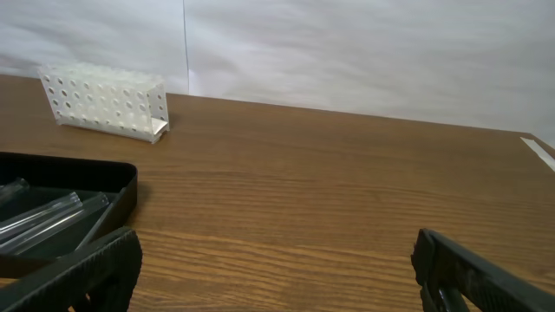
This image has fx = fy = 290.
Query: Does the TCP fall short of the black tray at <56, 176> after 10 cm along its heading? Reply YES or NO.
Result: YES
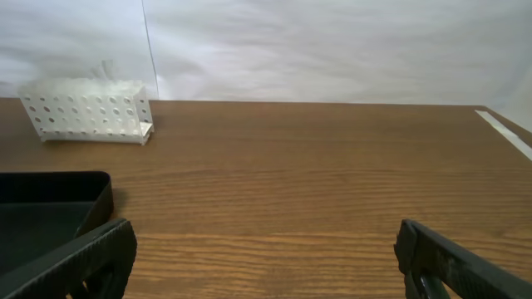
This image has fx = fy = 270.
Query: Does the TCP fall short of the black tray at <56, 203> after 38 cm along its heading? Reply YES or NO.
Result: NO
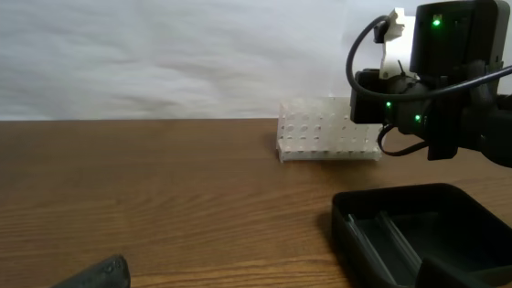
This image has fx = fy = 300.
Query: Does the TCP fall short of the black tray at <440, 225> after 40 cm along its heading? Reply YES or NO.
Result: NO
